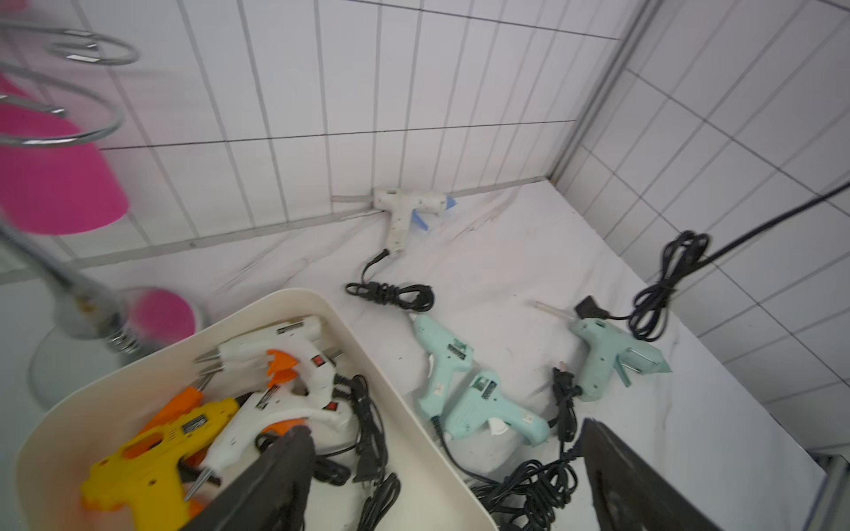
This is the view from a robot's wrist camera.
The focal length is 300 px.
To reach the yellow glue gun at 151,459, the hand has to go left.
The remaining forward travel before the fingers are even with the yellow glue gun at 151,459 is 0.093 meters.
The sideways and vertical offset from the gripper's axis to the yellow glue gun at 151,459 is 0.242 meters to the left and 0.163 meters down.
